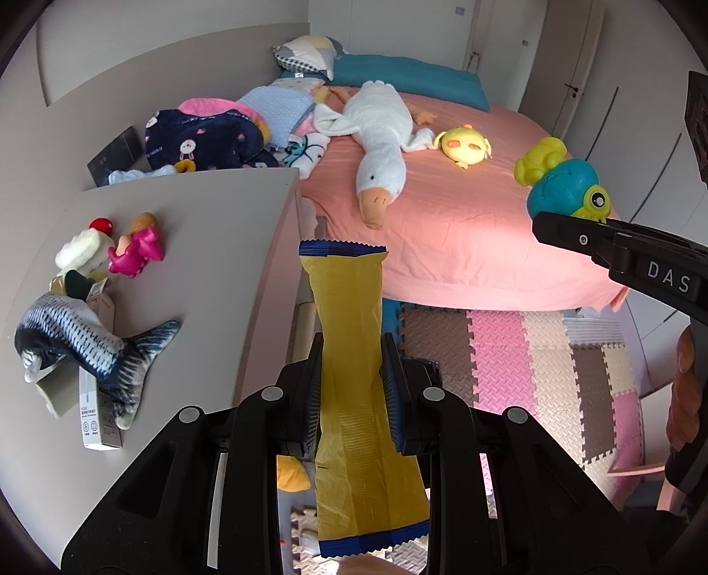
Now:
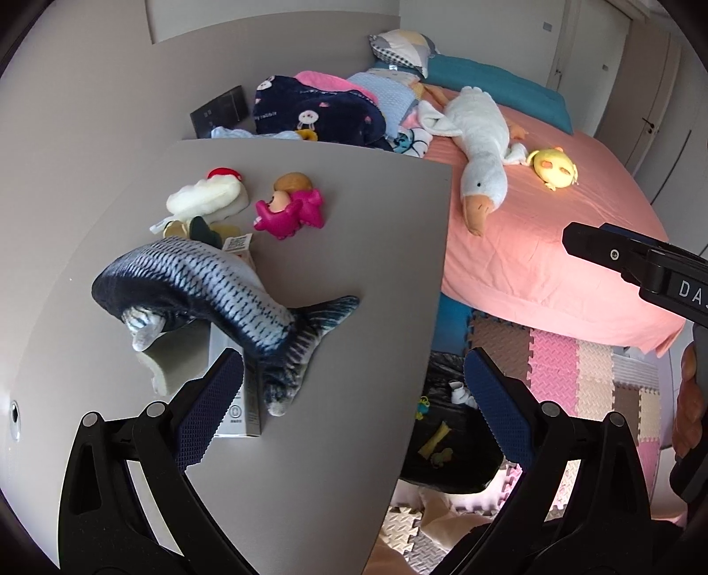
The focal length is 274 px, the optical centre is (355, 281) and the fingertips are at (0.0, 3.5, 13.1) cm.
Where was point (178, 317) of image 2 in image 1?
[48, 355]
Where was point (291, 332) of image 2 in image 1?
[119, 358]
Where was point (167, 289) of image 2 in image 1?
[38, 335]
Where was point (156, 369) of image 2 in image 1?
[46, 397]
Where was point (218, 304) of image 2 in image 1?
[71, 342]
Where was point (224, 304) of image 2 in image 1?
[73, 341]
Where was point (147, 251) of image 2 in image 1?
[32, 307]
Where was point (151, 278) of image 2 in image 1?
[31, 328]
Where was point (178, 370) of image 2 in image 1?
[57, 397]
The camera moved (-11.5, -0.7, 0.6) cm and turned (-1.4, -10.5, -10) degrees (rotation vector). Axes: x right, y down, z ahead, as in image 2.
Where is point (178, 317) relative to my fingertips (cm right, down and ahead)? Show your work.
Same point in image 1: (48, 355)
Lens distortion: too large to triangulate
Depth ≈ 13.2 cm
Right of the camera ≈ -10.1 cm
Down from the camera ≈ 2.1 cm
From the fingertips = (right, down, depth) − fingertips = (-10.1, 2.1, 13.2) − (0.0, 3.5, 13.1) = (-10.1, -1.4, 0.1) cm
Between the fingers? no
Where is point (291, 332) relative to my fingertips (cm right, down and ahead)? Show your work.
Same point in image 1: (119, 358)
Lens distortion: too large to triangulate
Depth ≈ 16.5 cm
Right of the camera ≈ -4.0 cm
Down from the camera ≈ 3.2 cm
From the fingertips = (right, down, depth) − fingertips = (-4.0, 3.2, 16.5) − (0.0, 3.5, 13.1) = (-4.0, -0.3, 3.4) cm
Between the fingers? no
